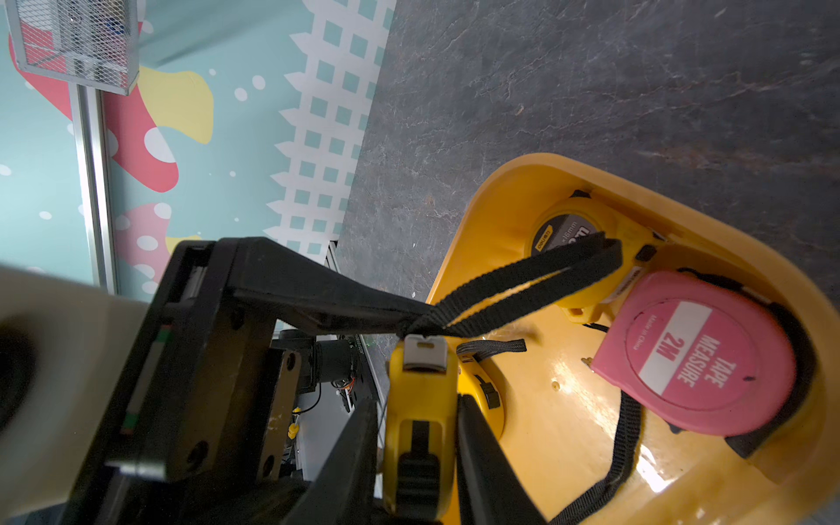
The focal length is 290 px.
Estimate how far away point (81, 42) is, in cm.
32.8
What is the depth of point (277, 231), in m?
0.67
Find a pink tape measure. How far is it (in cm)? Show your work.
Location: (695, 351)
Edge pixels: (666, 421), (736, 293)
Size in the image = √((736 − 666)² + (421 − 293)²) = 146 px
True size ≈ 5.7 cm
Distance = focal length × true size ÷ size in the image = 290 × 5.7 ÷ 146 = 11.3 cm
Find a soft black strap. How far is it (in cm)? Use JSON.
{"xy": [482, 348], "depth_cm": 23.7}
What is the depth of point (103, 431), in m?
0.09
